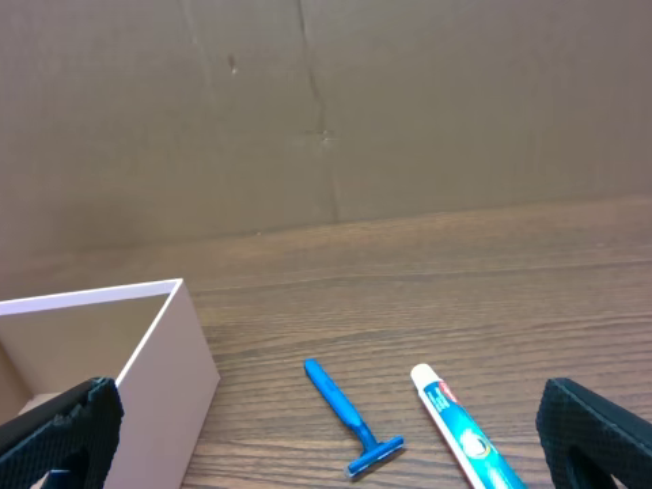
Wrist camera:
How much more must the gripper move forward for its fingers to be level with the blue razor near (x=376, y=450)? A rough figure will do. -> 130 mm
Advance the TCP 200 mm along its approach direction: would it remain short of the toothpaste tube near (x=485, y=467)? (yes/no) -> No
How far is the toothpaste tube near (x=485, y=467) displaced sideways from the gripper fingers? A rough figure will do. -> Right by 92 mm
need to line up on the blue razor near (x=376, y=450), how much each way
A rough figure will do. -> Right by 34 mm; down by 168 mm
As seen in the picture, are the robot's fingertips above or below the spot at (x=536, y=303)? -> Below
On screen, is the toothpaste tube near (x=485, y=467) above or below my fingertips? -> Below
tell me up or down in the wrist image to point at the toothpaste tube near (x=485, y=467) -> Down
